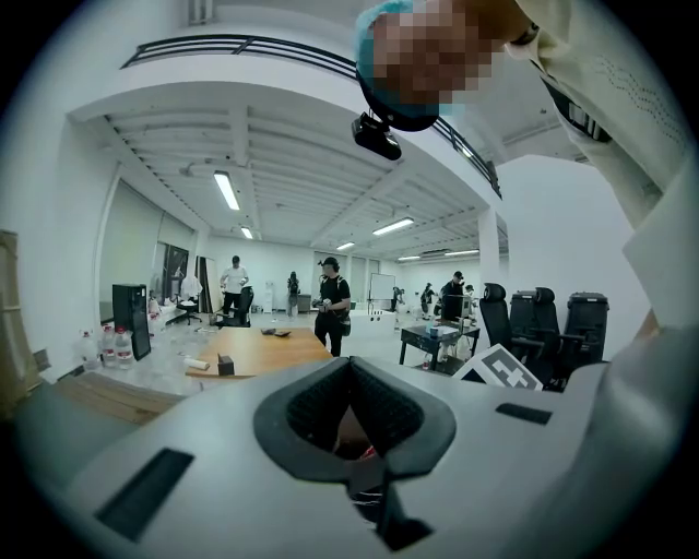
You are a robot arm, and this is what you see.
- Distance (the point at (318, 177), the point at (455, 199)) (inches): 95.9
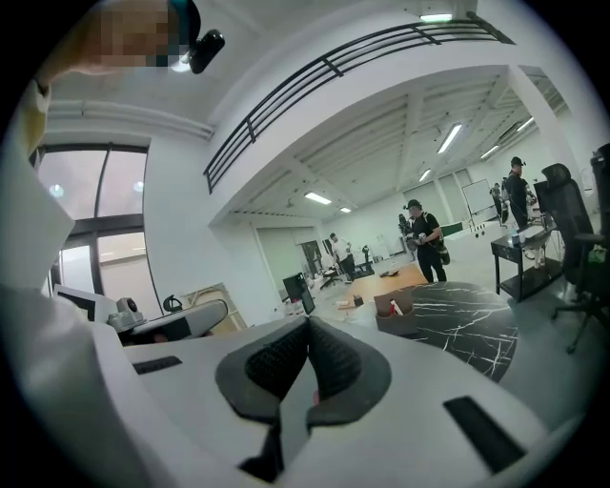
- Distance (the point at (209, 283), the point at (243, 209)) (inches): 72.1
